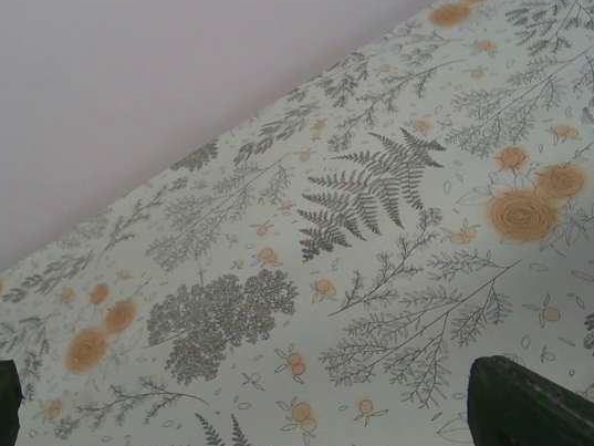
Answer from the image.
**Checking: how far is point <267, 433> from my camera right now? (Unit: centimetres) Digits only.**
32.3

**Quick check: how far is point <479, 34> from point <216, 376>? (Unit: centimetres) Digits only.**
41.0

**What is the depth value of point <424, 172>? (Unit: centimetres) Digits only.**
41.7

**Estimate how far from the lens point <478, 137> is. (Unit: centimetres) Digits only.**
42.3

